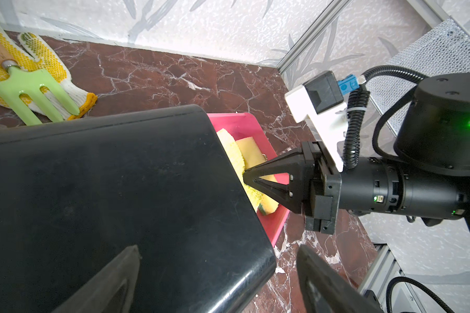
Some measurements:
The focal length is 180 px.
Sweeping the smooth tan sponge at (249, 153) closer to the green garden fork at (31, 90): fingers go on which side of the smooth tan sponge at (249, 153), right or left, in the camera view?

right

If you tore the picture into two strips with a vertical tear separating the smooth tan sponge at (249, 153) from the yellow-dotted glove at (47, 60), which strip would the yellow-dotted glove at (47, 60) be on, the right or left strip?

left

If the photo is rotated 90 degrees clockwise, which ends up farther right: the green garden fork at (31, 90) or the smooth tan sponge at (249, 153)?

the green garden fork

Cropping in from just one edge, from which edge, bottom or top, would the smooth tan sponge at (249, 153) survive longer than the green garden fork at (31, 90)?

top

